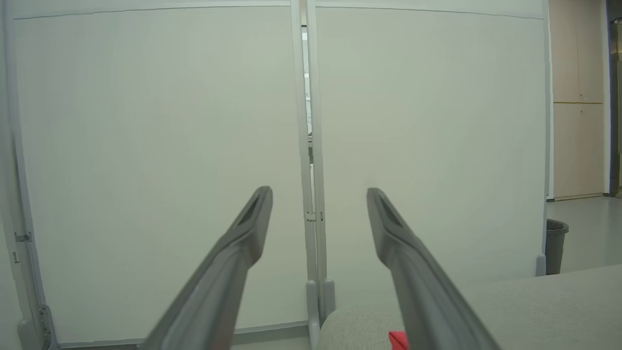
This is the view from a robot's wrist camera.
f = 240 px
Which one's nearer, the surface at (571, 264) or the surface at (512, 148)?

Pretty sure it's the surface at (512, 148).

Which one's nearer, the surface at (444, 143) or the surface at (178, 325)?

Pretty sure it's the surface at (178, 325).

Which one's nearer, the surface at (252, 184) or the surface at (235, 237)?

Pretty sure it's the surface at (235, 237).

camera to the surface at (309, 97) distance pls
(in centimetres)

Maybe 86.2 centimetres.

